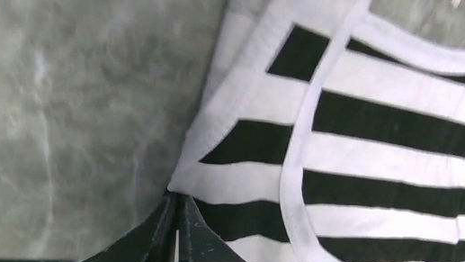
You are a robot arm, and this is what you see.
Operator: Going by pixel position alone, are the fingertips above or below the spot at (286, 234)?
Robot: Above.
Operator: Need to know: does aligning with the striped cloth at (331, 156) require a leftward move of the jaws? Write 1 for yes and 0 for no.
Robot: 0
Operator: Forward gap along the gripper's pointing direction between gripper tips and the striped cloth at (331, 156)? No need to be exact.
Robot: About 3 cm.
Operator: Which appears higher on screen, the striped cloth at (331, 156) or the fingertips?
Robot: The striped cloth at (331, 156).
